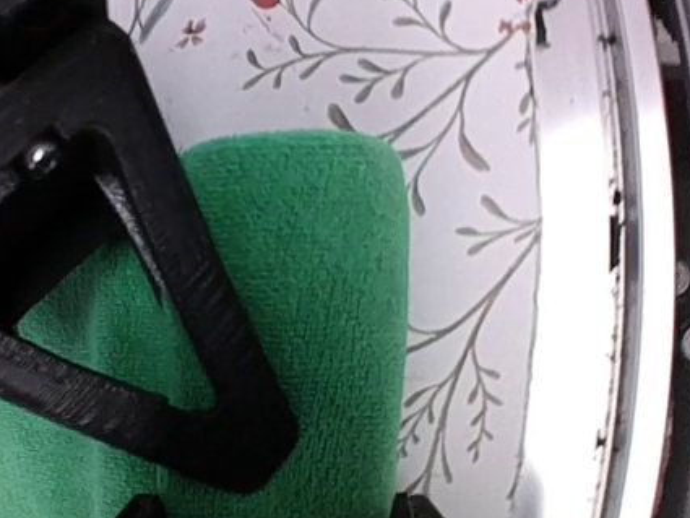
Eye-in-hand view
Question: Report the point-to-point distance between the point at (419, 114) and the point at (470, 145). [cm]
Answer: 1.5 cm

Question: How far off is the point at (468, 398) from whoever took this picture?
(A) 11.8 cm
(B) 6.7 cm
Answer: (A)

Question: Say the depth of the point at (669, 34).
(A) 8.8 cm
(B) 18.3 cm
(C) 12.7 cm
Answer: (C)

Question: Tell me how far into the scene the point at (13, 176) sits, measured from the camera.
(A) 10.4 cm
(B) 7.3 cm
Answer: (B)

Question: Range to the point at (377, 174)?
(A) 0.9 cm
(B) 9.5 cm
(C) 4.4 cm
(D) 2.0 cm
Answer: (B)

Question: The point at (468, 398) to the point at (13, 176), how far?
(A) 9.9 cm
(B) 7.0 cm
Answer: (A)

